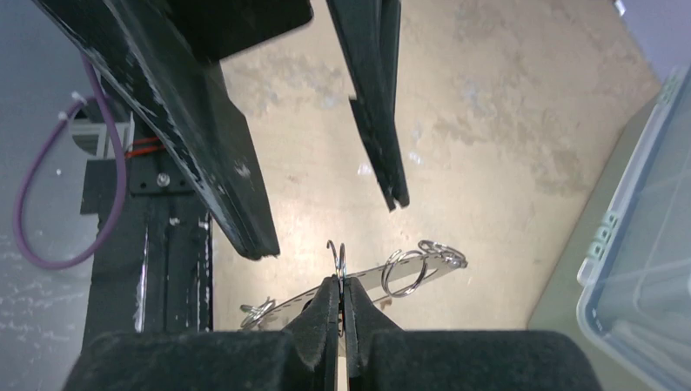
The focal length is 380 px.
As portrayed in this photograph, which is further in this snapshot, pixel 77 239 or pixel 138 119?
pixel 138 119

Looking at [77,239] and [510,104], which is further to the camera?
[510,104]

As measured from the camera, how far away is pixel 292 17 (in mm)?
136

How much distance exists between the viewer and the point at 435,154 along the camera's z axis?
493 mm

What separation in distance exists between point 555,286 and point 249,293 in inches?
12.61

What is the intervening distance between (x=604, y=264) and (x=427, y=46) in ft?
1.303

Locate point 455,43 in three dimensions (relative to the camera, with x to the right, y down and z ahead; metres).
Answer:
(0.172, -0.237, 0.592)

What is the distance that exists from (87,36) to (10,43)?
53.9 cm

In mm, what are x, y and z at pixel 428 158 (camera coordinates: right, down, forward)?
(107, -47, 489)

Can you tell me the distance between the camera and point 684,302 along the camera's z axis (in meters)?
0.244

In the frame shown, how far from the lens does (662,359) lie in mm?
278

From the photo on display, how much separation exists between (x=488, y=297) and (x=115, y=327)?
1.252 ft

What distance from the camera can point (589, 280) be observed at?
31.8 cm

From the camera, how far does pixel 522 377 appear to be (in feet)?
0.101

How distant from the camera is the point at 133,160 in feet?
1.369

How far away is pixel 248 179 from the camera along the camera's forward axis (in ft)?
0.368

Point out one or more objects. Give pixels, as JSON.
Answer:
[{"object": "keyring", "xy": [409, 268]}]

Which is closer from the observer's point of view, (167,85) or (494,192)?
(167,85)
